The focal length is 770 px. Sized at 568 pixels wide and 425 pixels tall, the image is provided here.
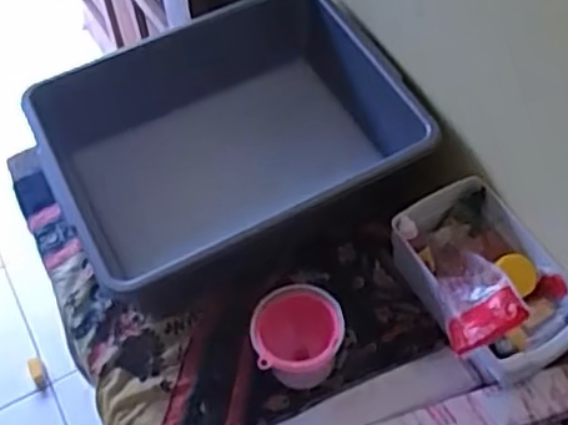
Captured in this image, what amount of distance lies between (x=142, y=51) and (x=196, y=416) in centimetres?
42.8

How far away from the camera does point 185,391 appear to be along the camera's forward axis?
80.0 cm

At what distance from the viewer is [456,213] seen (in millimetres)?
822

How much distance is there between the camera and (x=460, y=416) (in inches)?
29.01

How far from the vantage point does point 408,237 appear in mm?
804

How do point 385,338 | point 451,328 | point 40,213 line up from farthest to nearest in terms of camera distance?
point 40,213
point 385,338
point 451,328

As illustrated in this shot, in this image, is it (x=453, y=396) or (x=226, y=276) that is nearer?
(x=453, y=396)

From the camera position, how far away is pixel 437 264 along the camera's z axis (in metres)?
0.843

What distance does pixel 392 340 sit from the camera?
0.814 m

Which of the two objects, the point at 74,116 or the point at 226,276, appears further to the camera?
the point at 74,116

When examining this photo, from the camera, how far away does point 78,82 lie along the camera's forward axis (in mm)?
918

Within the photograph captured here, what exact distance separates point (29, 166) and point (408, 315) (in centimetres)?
50.1

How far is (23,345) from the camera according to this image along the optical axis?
1534 mm

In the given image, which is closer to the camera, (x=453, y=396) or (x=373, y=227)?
(x=453, y=396)

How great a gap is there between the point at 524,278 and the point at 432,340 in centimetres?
11.3

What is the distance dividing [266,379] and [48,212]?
0.330 metres

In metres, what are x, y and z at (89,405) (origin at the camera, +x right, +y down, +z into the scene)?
(-0.358, 0.356, 1.457)

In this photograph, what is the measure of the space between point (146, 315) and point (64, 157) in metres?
0.246

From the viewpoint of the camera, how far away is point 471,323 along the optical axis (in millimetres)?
672

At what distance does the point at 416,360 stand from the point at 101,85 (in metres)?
0.488

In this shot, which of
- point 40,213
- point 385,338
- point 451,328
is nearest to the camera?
point 451,328

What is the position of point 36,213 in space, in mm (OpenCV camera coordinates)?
(-290, 1, 919)

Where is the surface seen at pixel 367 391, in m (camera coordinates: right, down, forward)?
(0.082, 0.176, 0.768)
